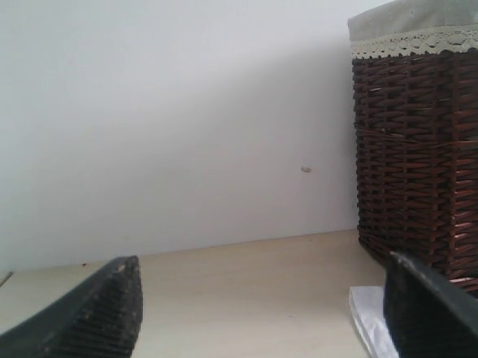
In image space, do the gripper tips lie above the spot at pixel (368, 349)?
Yes.

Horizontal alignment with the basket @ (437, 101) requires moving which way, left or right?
Right.

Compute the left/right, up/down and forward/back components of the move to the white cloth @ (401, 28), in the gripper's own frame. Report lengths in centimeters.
Right by 15.6 centimeters, up by 7.0 centimeters and forward by 37.0 centimeters.

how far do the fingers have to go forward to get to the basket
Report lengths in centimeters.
32.7 centimeters.

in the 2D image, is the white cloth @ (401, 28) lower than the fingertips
No.

